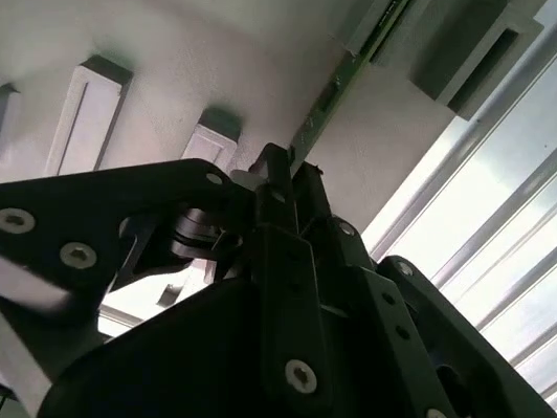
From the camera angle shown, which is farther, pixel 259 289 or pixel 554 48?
pixel 554 48

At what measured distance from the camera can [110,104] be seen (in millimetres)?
152

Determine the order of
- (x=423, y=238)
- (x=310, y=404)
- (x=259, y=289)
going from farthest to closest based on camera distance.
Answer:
(x=423, y=238)
(x=259, y=289)
(x=310, y=404)

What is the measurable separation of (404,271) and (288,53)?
88mm

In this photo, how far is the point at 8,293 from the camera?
6.7 cm

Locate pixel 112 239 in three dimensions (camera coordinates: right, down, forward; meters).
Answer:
(-0.032, 0.006, 0.079)

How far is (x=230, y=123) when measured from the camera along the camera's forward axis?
16.6 cm

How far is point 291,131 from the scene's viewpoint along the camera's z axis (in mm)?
169

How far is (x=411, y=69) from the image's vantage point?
6.19 inches

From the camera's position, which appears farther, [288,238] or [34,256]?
[288,238]

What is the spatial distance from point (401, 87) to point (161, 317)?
129 mm

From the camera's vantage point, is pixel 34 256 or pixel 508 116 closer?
pixel 34 256

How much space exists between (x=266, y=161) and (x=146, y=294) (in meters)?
0.123

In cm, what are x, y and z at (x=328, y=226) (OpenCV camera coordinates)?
(1.5, 0.5, 12.7)

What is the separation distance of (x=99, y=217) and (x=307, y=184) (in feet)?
0.265

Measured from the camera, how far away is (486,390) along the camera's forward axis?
93 mm

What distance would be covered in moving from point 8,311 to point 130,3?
11.8cm

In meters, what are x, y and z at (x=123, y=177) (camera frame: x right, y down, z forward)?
(-0.037, -0.007, 0.096)

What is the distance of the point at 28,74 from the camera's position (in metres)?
0.154

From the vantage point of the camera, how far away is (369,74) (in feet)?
0.518

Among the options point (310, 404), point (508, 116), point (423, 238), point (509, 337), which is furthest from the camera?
point (509, 337)

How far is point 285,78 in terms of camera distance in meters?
0.158
